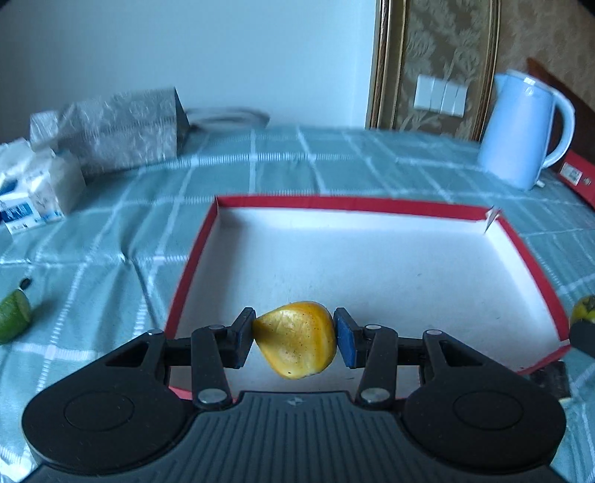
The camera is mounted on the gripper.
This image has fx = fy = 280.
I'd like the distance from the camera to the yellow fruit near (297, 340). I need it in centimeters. approximately 13.1 cm
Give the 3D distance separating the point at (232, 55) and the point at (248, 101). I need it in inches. approximately 5.1 in
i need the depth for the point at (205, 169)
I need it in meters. approximately 0.379 m
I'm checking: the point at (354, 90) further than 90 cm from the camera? no
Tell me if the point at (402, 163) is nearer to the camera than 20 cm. no
